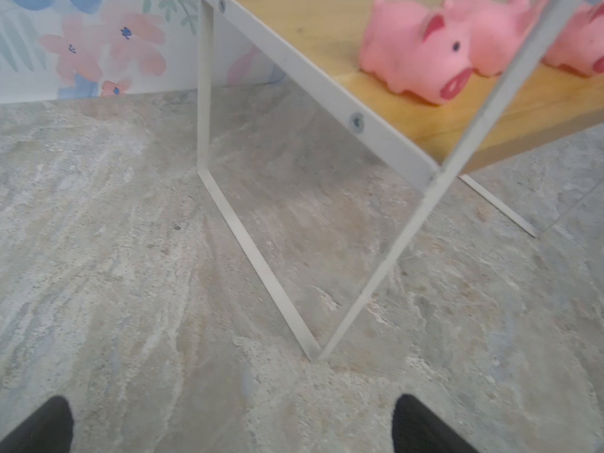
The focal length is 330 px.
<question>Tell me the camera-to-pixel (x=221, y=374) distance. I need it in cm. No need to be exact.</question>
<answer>approximately 22 centimeters</answer>
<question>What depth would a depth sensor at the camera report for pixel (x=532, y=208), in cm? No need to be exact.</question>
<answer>approximately 43 centimeters</answer>
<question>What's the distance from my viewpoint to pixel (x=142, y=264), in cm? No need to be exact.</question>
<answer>approximately 25 centimeters</answer>
